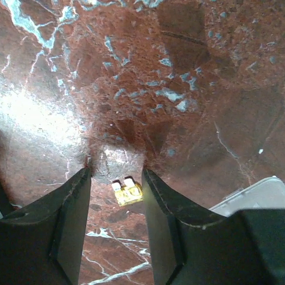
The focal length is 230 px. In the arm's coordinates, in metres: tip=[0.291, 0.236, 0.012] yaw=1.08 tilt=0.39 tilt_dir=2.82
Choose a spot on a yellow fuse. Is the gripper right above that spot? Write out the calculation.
Yellow fuse: at (126, 194)
Where the gripper would land: (108, 171)
Error right in the image ≈ 0.011 m
Error up in the image ≈ -0.019 m
Image right, in the arm's axes = (cos(yaw), sin(yaw)) = (cos(1.08), sin(1.08)) = (0.471, 0.882)
Image up, in the arm's axes = (-sin(yaw), cos(yaw)) = (-0.882, 0.471)
Move = error right · image right + error up · image up = 0.011 · (0.471, 0.882) + (-0.019) · (-0.882, 0.471) = (0.022, 0.001) m
Goal = tip + move = (0.291, 0.236) + (0.022, 0.001) = (0.313, 0.237) m
Length of the move = √(0.022² + 0.001²) = 0.022 m
Lined up (within 0.02 m)? 0.022 ≥ 0.02, so no
